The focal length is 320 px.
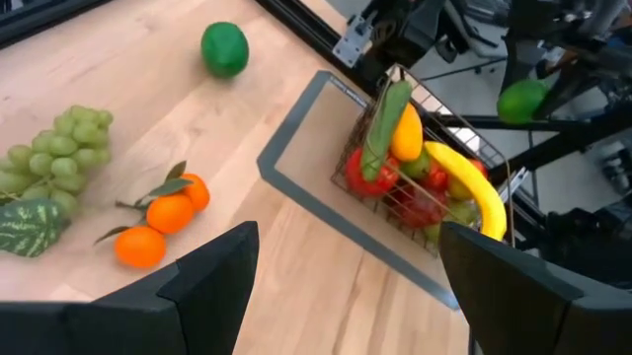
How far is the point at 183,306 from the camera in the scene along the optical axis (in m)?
0.061

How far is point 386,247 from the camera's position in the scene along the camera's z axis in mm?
501

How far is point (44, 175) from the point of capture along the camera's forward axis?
275 millimetres

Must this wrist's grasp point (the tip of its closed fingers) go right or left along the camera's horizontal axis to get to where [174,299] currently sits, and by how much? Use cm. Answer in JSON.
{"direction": "left", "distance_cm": 3.7}

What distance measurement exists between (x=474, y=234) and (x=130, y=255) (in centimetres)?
29.9

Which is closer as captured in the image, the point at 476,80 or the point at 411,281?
the point at 411,281

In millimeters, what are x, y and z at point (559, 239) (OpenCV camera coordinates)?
(572, 139, 751)

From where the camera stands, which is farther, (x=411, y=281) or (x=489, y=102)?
(x=489, y=102)

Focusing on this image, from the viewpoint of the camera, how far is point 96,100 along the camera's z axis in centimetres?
36.3

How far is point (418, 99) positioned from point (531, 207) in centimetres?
39.8

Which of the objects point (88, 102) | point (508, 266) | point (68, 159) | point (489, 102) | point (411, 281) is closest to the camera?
point (508, 266)

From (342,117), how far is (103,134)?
0.375 metres

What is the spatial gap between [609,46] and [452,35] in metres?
0.769

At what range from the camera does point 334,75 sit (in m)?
0.617

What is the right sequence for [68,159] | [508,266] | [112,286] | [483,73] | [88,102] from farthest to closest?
[483,73]
[88,102]
[112,286]
[68,159]
[508,266]

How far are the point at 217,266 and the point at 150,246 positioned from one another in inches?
10.30

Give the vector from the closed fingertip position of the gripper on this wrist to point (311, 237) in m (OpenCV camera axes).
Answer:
(-0.020, 0.058, 0.328)

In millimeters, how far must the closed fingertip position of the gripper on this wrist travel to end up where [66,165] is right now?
284

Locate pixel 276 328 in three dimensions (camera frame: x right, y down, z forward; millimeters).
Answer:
(-47, 168, 361)

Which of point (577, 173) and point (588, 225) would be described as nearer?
point (588, 225)

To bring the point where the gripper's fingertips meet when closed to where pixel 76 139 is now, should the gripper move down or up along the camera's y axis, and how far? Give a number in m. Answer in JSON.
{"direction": "up", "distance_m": 0.056}

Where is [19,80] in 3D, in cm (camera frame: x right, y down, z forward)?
(-31.2, -10.4, 33.0)

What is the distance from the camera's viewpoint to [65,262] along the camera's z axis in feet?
0.943

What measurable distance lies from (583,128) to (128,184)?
2.319ft

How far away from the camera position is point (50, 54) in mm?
358

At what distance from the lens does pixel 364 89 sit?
64.8 centimetres

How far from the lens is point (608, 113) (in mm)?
525
